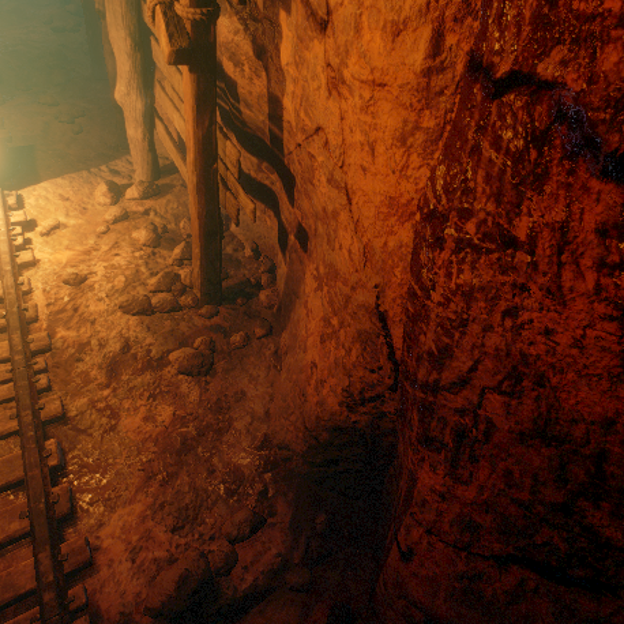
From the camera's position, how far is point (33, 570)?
10.6 feet

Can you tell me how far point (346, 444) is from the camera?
11.2ft

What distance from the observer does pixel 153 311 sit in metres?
4.72

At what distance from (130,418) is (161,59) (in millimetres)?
3773

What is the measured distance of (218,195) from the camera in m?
3.95

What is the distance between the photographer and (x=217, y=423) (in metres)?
4.23

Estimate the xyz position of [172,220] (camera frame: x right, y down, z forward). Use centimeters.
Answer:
(-187, -127, 597)

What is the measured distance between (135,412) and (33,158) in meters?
4.41

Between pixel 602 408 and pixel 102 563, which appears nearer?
pixel 602 408

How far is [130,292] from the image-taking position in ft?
15.9

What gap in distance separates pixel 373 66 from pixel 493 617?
9.24ft

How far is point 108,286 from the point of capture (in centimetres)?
491

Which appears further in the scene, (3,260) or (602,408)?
(3,260)

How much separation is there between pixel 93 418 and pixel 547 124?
4.20 m

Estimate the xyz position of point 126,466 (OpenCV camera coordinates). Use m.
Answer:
(-1.52, 1.26, 3.85)

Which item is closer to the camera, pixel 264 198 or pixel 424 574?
pixel 424 574

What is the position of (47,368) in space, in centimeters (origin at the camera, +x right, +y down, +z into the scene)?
(-242, 50, 427)

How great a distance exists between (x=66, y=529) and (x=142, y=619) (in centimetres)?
87

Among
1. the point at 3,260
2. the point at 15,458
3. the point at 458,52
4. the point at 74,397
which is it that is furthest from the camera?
the point at 3,260

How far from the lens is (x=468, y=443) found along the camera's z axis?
2.12 meters

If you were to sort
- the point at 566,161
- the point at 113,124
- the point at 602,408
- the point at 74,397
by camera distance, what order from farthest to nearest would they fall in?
the point at 113,124 → the point at 74,397 → the point at 602,408 → the point at 566,161

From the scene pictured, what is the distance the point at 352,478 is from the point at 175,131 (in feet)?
18.5

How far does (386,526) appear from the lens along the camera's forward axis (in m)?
3.67
